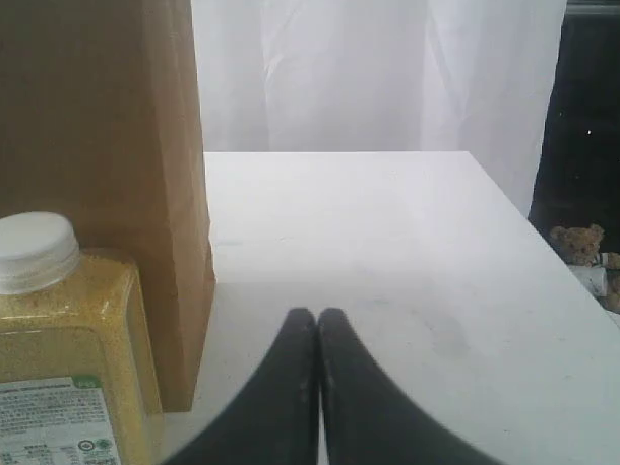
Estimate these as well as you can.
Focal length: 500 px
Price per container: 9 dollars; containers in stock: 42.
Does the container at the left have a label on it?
Yes, it does.
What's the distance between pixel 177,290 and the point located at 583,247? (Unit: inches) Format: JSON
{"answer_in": 60.9}
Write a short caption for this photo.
A capped container and a brown panel stand at the left of a mostly bare white table.
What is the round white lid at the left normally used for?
It closes the container so that its contents stay inside.
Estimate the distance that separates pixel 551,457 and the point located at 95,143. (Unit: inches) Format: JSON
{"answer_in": 12.1}
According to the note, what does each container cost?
9 dollars
